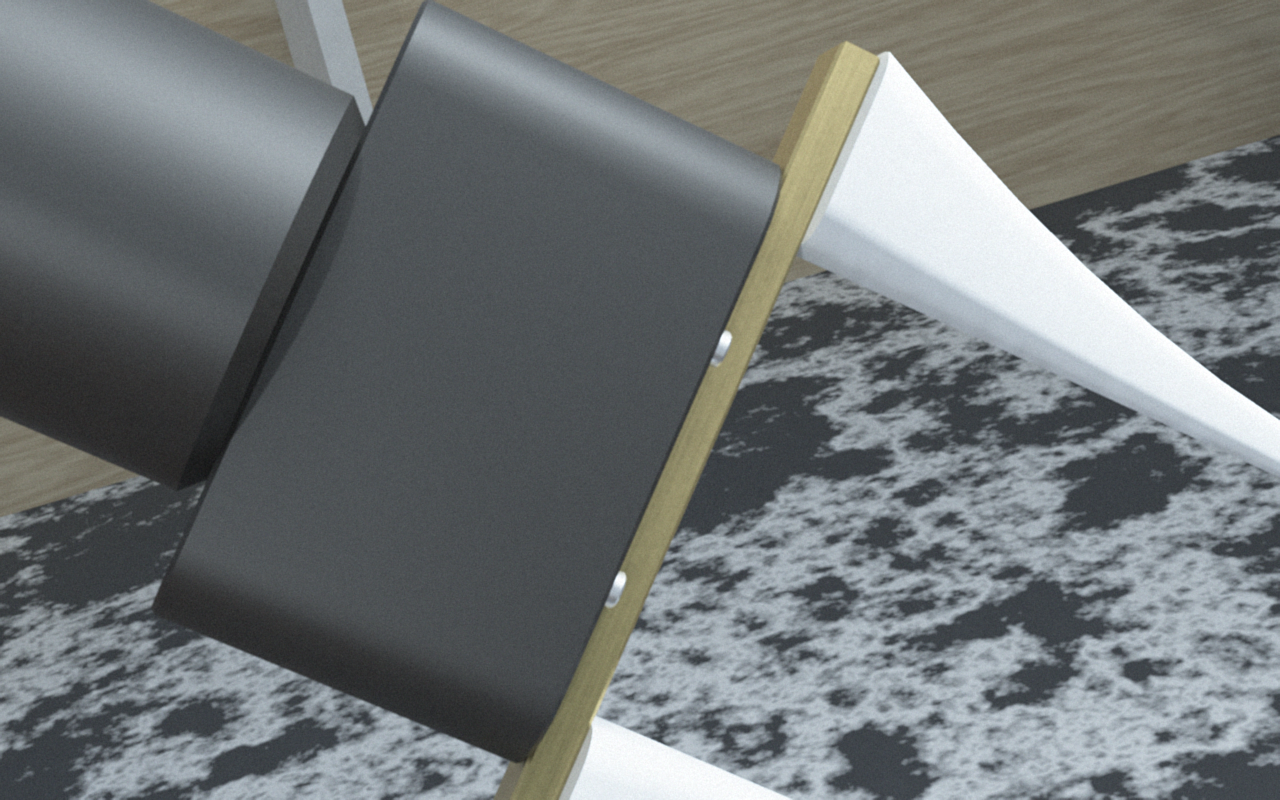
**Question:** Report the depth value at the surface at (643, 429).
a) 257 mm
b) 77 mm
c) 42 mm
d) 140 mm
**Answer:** a

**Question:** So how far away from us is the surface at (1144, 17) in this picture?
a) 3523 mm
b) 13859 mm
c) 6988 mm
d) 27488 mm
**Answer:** a

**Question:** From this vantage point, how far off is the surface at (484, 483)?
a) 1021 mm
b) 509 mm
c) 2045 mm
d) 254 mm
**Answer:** d

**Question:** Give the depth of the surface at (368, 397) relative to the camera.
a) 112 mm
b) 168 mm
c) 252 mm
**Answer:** c

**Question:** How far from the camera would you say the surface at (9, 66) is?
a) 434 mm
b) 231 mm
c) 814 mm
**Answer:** b

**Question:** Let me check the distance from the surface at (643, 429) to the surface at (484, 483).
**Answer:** 21 mm.

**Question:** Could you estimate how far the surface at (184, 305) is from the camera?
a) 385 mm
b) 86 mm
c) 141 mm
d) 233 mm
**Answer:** d

